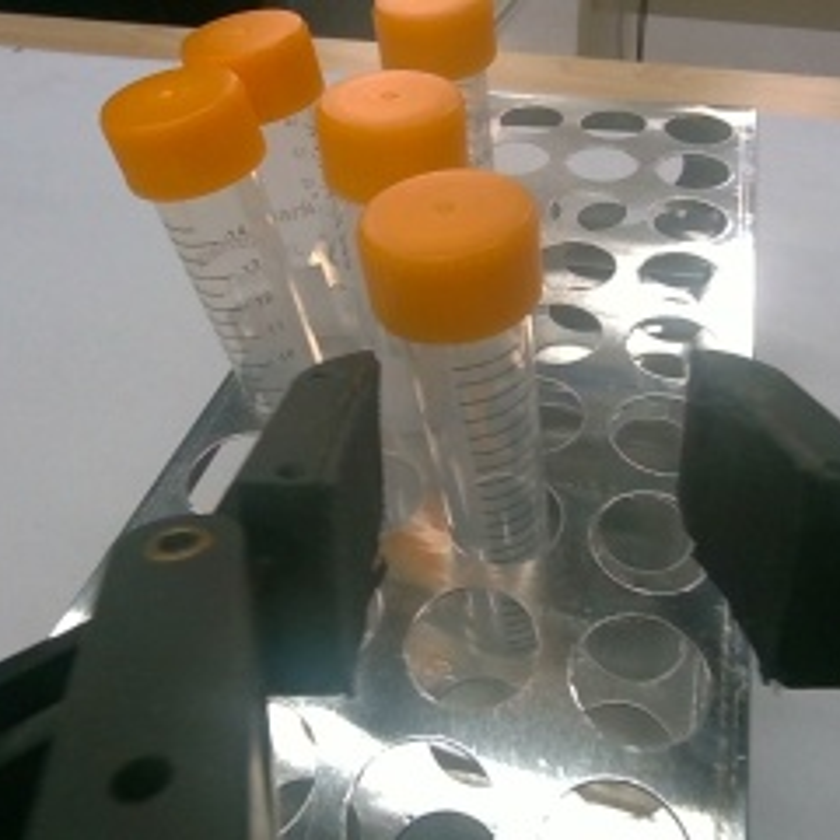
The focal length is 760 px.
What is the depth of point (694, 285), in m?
0.164
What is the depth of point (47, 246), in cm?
32.0
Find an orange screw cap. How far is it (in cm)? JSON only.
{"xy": [456, 264], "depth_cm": 8.3}
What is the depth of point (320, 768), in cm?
9.8
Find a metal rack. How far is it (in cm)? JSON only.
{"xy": [645, 526], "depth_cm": 12.1}
